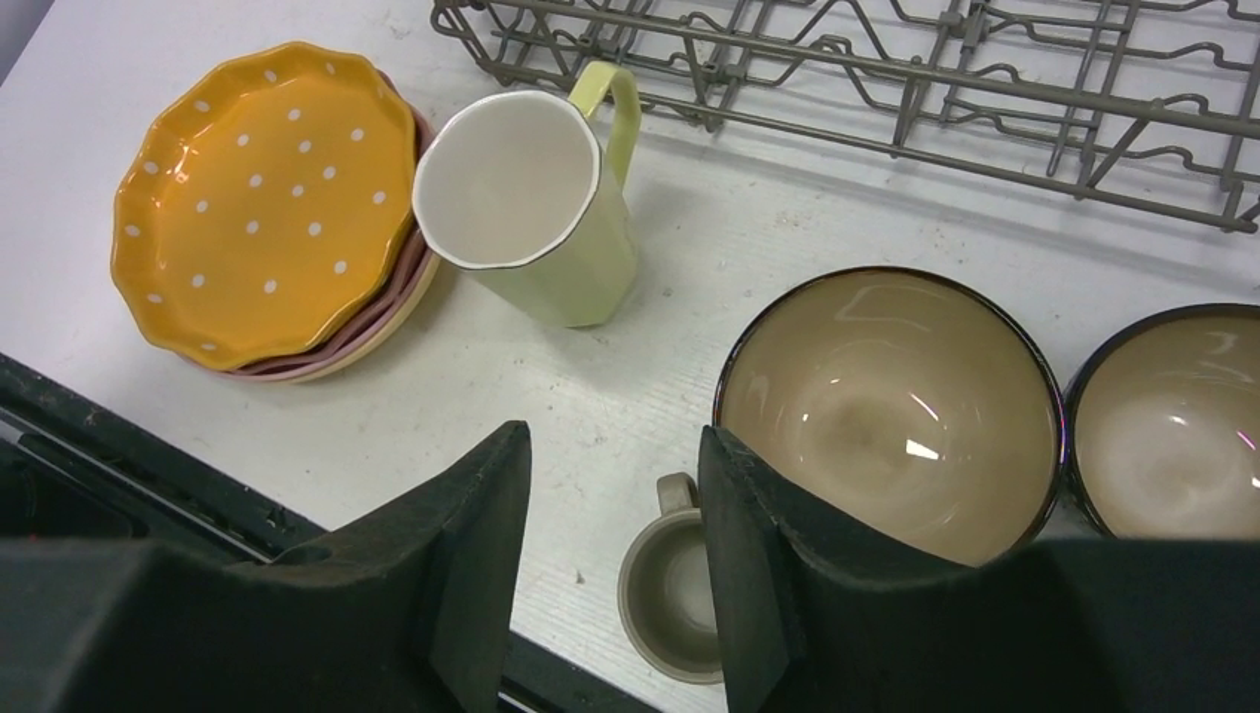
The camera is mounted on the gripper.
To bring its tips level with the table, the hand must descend 18.4 cm.
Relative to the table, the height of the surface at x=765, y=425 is 3.7 cm.
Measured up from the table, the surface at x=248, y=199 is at 5.2 cm.
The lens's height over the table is 32.8 cm.
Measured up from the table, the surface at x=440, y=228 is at 10.6 cm.
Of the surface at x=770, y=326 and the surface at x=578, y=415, the surface at x=578, y=415 is lower.
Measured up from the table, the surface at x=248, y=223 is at 5.1 cm.
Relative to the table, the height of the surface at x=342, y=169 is 5.0 cm.
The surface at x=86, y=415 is 0.0 cm above the table.
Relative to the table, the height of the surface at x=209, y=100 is 6.3 cm.
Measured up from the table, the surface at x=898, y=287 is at 6.1 cm.
